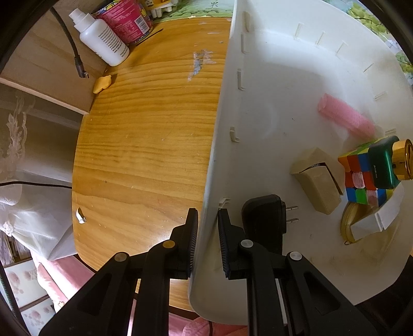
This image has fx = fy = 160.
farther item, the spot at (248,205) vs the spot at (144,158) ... spot at (144,158)
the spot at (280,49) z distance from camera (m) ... 0.143
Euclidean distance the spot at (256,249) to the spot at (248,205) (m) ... 0.059
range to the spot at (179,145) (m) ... 0.162
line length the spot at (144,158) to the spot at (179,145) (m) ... 0.045
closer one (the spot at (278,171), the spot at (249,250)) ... spot at (249,250)
